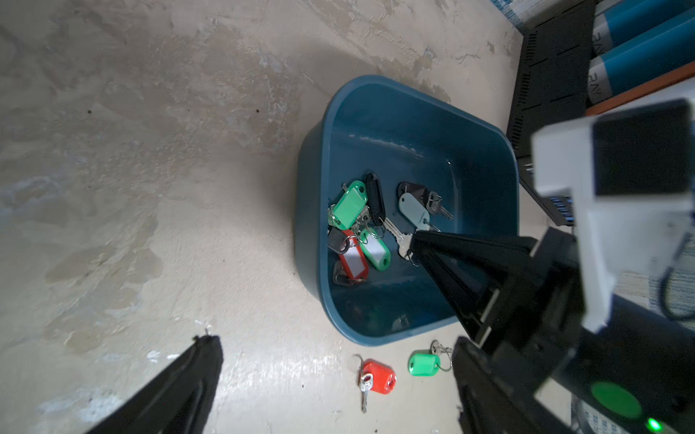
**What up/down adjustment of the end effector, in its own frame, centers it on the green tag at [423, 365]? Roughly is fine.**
down: 18 cm

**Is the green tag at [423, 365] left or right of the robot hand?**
right

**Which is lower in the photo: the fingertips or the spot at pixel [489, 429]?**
the spot at pixel [489, 429]

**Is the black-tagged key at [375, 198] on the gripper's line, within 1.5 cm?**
no

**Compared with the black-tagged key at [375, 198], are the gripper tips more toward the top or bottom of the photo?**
bottom

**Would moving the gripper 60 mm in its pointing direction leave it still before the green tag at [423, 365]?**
yes

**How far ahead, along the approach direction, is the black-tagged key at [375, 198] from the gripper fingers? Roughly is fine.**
approx. 15 cm

